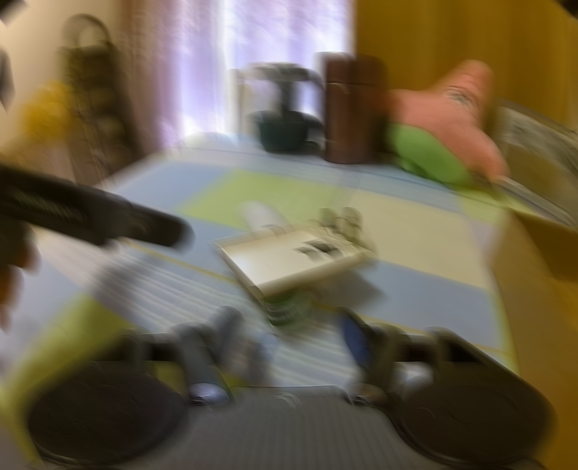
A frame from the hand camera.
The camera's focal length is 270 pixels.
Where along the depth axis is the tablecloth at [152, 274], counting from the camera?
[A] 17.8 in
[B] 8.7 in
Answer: [B] 8.7 in
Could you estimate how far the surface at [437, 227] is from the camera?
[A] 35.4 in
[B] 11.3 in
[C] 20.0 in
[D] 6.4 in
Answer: [B] 11.3 in
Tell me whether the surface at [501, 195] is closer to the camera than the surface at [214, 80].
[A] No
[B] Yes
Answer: [B] Yes
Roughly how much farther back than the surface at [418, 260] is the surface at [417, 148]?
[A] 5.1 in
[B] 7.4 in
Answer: [A] 5.1 in
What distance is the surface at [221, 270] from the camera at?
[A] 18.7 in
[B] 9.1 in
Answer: [B] 9.1 in
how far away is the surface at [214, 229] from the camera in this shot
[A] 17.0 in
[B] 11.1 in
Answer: [B] 11.1 in
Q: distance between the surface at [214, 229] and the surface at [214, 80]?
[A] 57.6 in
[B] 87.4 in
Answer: [A] 57.6 in
